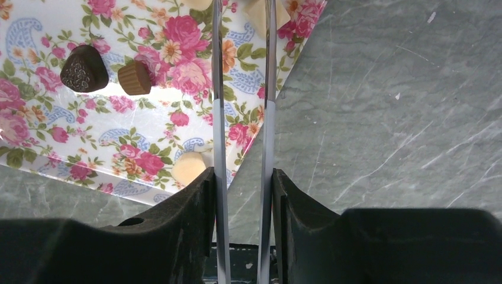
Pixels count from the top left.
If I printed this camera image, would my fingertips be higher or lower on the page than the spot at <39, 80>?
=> lower
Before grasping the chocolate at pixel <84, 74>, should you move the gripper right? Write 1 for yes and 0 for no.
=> 0
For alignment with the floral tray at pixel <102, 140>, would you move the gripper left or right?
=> left
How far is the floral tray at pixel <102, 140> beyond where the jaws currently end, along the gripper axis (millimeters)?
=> 66 mm
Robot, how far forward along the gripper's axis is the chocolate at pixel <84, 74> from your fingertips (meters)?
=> 0.07 m
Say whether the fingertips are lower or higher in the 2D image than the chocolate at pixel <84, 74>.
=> lower
